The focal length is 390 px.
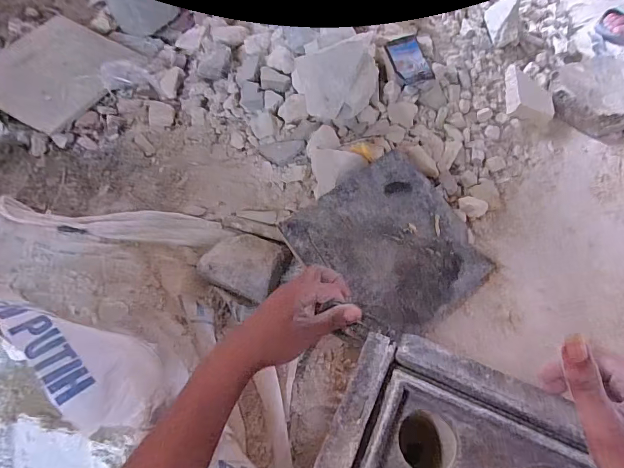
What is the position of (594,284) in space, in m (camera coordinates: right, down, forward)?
(0.449, 0.080, 0.587)

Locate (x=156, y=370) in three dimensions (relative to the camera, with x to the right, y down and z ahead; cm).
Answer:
(-15.7, 14.0, 41.6)

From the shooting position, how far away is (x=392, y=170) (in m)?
0.62

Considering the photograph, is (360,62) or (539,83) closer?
(360,62)

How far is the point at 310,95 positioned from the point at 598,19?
77.8 cm

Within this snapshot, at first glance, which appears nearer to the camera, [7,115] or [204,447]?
[204,447]

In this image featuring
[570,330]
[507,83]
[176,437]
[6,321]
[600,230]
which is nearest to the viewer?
[176,437]

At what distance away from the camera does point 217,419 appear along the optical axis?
0.34 metres

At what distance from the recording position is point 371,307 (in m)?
0.55

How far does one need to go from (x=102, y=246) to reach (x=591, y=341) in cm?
74.3

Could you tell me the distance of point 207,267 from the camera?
54.1 centimetres

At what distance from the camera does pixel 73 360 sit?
38.4 cm

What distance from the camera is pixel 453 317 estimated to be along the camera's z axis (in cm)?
55.6

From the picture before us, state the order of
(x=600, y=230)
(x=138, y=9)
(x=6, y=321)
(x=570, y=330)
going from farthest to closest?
(x=138, y=9) → (x=600, y=230) → (x=570, y=330) → (x=6, y=321)

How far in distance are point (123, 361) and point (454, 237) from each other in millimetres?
463

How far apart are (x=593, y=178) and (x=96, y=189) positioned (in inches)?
34.42

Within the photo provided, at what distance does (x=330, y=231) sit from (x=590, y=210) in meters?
0.46

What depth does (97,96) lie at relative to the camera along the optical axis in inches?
30.83

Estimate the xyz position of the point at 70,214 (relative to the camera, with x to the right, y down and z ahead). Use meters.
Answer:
(-0.380, -0.032, 0.652)

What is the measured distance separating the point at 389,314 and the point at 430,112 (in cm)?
38.9

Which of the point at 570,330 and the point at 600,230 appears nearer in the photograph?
the point at 570,330

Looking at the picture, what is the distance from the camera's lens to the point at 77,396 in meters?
0.37

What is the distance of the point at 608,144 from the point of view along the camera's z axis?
0.72 m
